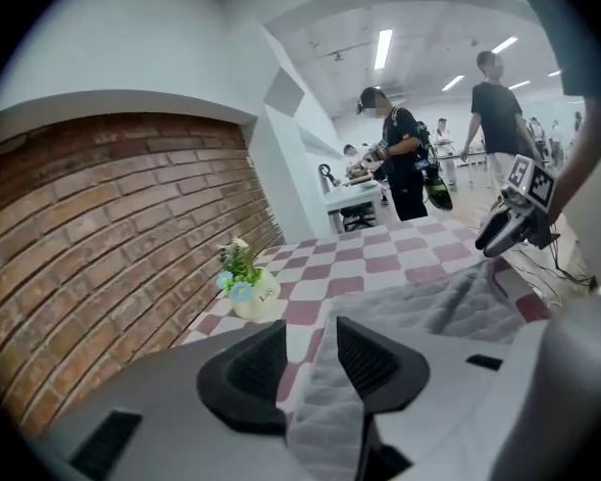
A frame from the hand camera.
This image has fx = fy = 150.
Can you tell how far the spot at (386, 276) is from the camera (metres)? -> I'd say 0.305 m.
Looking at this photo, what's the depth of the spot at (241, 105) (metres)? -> 0.576 m from the camera.
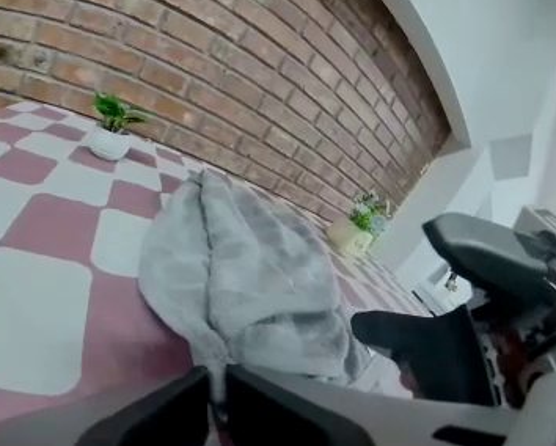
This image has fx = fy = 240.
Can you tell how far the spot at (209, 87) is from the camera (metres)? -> I'd say 0.524 m.
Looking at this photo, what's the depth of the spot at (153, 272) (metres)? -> 0.151 m from the camera.
